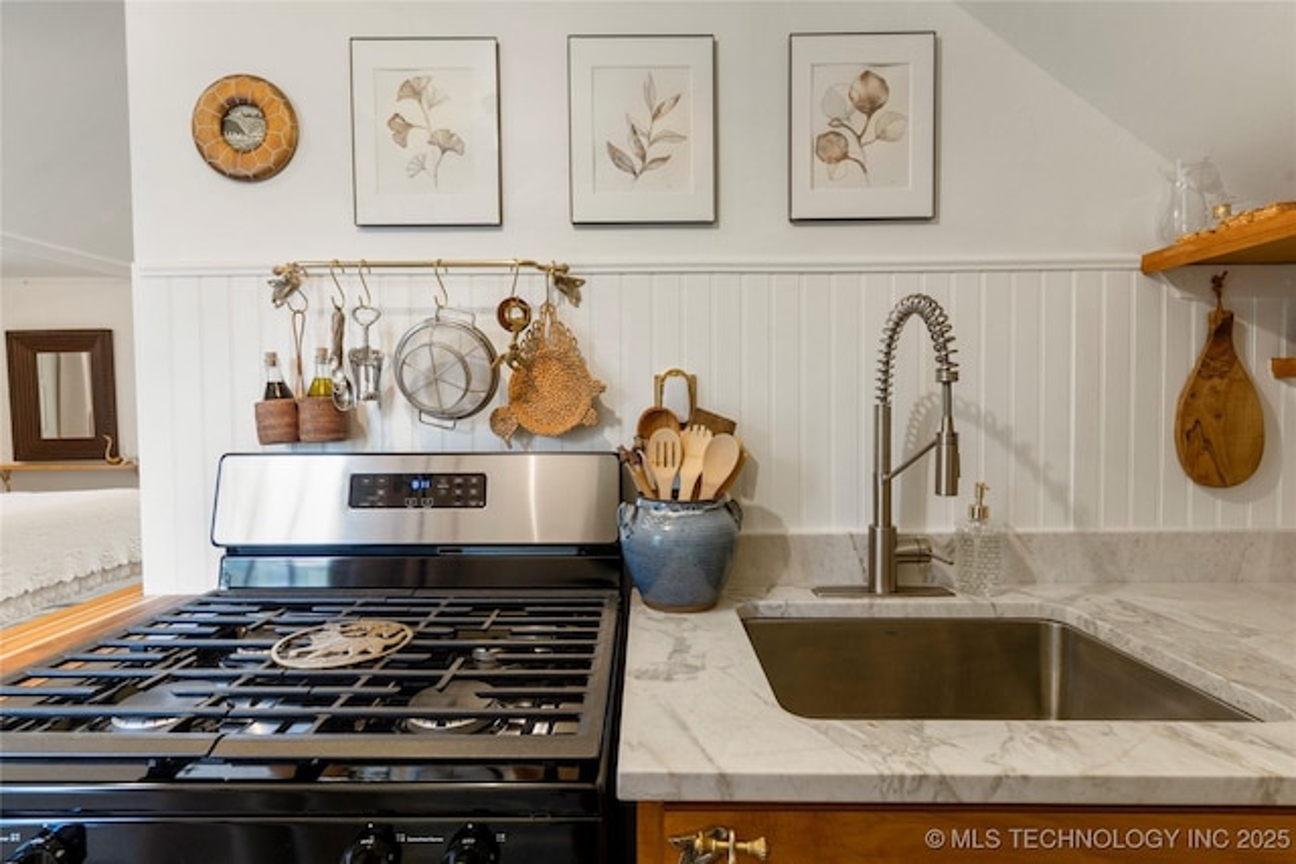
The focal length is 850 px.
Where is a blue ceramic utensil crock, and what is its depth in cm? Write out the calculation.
Pixel: (679, 549)
Opposite edges: (622, 551), (734, 549)
Size in the image = √((734 - 622)² + (551 - 549)²) = 112 px
Real size ≈ 17.4 cm
Distance from the camera = focal length · real size / size in the image = 850 · 17.4 / 112 = 132.1 cm
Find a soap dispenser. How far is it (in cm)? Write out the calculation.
Pixel: (979, 549)
Opposite edges: (977, 593), (981, 484)
Size in the image = √((981 - 977)² + (593 - 484)²) = 109 px
Real size ≈ 19.0 cm
Distance from the camera = focal length · real size / size in the image = 850 · 19.0 / 109 = 148.2 cm
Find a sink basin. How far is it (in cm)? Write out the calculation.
Pixel: (966, 670)
Opposite edges: (756, 650), (1254, 719)
Size in the image = √((1254 - 756)² + (719 - 650)²) = 503 px
Real size ≈ 83.8 cm
Distance from the camera = focal length · real size / size in the image = 850 · 83.8 / 503 = 141.6 cm
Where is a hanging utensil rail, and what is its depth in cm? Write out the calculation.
Pixel: (302, 272)
Opposite edges: (274, 272), (578, 276)
Size in the image = √((578 - 274)² + (276 - 272)²) = 304 px
Real size ≈ 55.1 cm
Distance from the camera = focal length · real size / size in the image = 850 · 55.1 / 304 = 154.1 cm
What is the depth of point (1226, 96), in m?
1.386
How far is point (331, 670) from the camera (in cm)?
110.0
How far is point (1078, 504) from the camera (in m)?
1.560
